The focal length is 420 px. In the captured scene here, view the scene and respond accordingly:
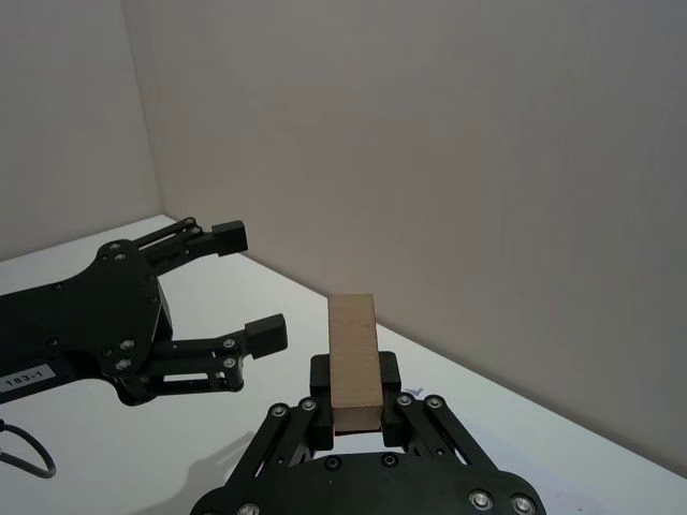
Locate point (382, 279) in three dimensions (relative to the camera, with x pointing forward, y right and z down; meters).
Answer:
(0.489, 0.047, 0.025)

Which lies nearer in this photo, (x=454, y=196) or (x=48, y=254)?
(x=454, y=196)

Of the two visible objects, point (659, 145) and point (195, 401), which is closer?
point (659, 145)

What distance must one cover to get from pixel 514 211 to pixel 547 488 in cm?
22.3

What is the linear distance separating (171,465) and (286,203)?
327mm

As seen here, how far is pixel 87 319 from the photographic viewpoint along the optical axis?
0.596 ft

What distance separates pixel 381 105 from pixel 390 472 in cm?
35.6

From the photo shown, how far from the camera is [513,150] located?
335mm

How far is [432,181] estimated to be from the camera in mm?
396

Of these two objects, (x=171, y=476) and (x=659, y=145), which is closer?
(x=659, y=145)

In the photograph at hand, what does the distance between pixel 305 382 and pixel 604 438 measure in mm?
280

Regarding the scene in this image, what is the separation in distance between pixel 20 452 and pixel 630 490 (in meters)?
0.499

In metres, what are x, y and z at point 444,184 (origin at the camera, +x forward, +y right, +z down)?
(0.388, 0.095, -0.068)

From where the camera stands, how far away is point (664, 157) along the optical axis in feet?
0.892

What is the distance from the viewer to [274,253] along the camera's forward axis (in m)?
0.613

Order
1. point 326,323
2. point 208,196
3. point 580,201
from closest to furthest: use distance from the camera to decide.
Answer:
point 580,201 → point 326,323 → point 208,196

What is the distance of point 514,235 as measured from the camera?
1.186 feet

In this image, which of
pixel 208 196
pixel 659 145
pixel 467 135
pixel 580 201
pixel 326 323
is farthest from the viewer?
pixel 208 196

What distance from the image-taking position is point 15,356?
6.45 inches

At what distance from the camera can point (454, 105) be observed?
35.3cm

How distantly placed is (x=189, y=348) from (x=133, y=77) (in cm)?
66.0

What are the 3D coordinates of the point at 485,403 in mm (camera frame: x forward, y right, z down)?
(403, 138, 140)

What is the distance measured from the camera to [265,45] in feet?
1.541
